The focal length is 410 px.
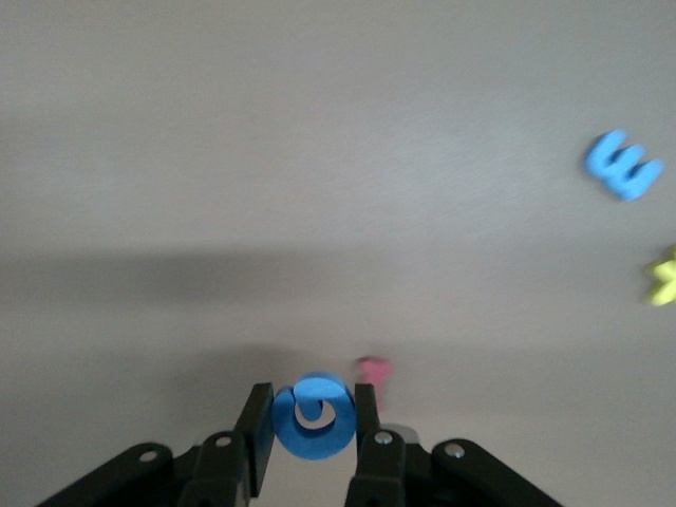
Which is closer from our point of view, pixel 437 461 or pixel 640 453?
pixel 437 461

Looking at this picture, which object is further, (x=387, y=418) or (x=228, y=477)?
(x=387, y=418)

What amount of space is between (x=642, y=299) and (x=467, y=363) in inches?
4.40

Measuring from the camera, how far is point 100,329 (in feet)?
0.770

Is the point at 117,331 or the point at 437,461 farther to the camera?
the point at 117,331

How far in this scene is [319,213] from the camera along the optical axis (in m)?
0.233

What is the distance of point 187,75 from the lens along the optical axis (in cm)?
22.6

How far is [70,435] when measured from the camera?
239mm

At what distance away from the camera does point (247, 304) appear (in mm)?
236

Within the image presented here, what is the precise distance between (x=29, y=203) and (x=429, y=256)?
229mm

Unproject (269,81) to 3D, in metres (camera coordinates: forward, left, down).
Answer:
(0.227, 0.039, -0.097)

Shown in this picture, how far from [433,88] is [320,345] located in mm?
161

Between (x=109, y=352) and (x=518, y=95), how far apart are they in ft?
0.912

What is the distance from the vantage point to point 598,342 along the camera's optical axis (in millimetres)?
242

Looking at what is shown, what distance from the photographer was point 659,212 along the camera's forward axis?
23.8cm

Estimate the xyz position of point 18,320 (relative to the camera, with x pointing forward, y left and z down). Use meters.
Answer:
(0.233, 0.185, 0.038)

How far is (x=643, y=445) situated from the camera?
0.248 metres

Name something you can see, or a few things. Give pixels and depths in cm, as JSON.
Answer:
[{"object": "round blue letter", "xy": [312, 417], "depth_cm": 15.2}, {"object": "dark red letter", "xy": [372, 370], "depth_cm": 24.0}]
